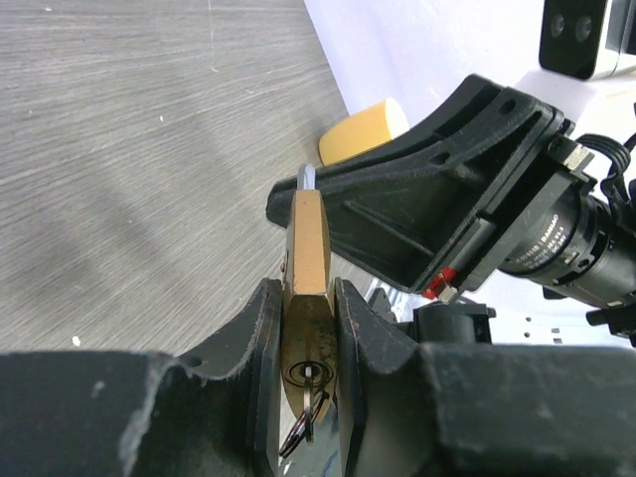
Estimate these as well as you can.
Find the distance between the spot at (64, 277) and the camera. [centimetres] 22 centimetres
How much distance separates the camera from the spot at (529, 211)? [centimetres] 16 centimetres
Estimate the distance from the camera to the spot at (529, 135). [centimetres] 15 centimetres
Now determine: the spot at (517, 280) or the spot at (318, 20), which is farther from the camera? the spot at (517, 280)
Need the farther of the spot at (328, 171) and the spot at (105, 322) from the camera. the spot at (105, 322)
